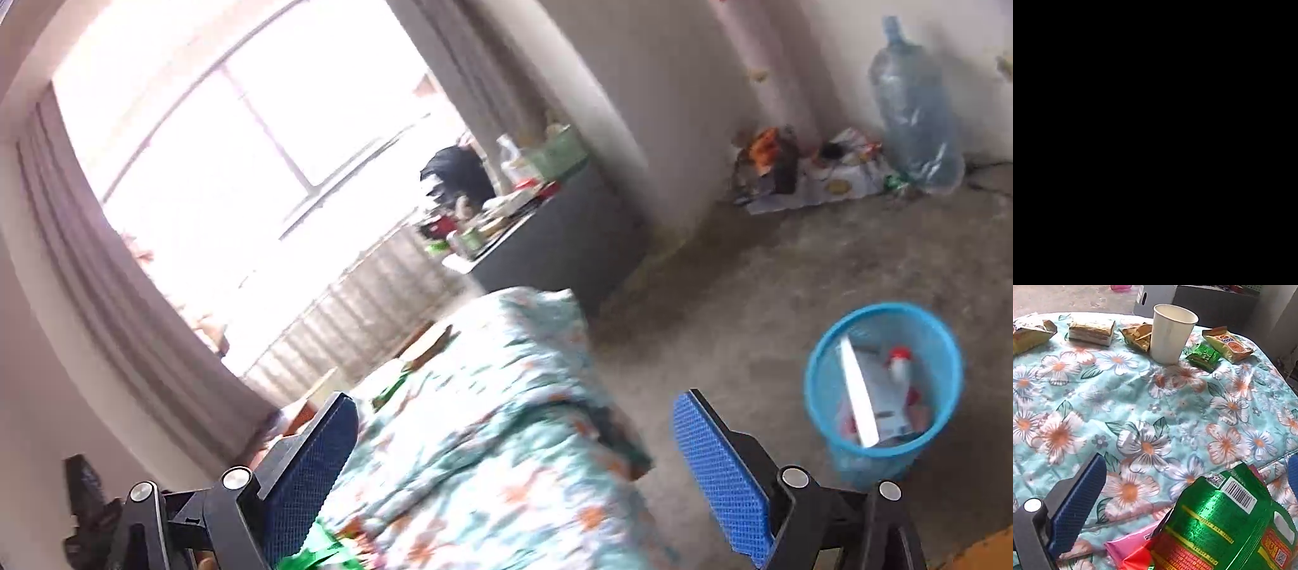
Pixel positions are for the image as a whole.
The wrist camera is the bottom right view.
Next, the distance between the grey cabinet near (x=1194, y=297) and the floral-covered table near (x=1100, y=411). 88.2 cm
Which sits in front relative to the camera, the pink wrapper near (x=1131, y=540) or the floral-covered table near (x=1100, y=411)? the pink wrapper
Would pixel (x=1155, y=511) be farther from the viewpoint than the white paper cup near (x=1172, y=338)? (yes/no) no
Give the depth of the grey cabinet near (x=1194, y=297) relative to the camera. 94.5 cm
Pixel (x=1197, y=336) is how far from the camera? 46.8 cm
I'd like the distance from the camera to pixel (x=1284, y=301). 106.2 cm
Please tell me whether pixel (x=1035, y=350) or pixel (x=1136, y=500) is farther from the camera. pixel (x=1035, y=350)
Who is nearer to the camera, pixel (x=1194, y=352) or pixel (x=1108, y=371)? pixel (x=1108, y=371)
